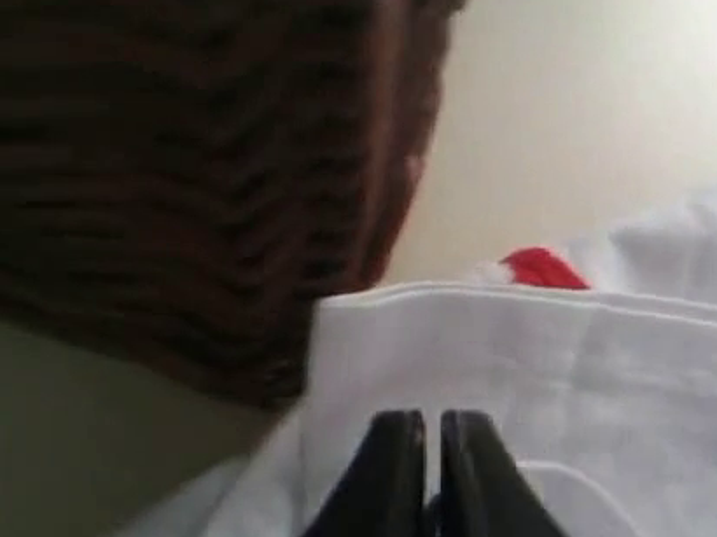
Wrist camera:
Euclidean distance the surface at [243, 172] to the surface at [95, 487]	12.7 centimeters
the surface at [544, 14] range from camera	33.1 centimeters
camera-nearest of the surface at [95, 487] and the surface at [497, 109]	The surface at [95, 487]
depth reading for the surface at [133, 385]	25.0 centimeters
